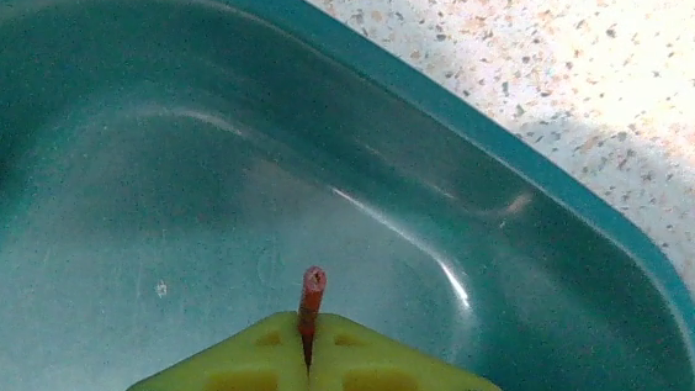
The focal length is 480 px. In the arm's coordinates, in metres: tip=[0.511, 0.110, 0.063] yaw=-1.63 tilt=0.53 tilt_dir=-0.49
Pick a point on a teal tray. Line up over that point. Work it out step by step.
Teal tray: pixel (148, 135)
Spot straight below the gripper: (273, 291)
Error right in the image ≈ -0.033 m
Error up in the image ≈ 0.042 m
Image right, in the arm's axes = (cos(yaw), sin(yaw)) = (cos(-1.63), sin(-1.63)) = (-0.059, -0.998)
Image up, in the arm's axes = (-sin(yaw), cos(yaw)) = (0.998, -0.059)
Move = error right · image right + error up · image up = -0.033 · (-0.059, -0.998) + 0.042 · (0.998, -0.059) = (0.044, 0.030) m
Goal = tip + move = (0.511, 0.110) + (0.044, 0.030) = (0.555, 0.140) m
Distance to move = √(0.044² + 0.030²) = 0.053 m
Already lined up (within 0.02 m)? 0.053 ≥ 0.02, so no
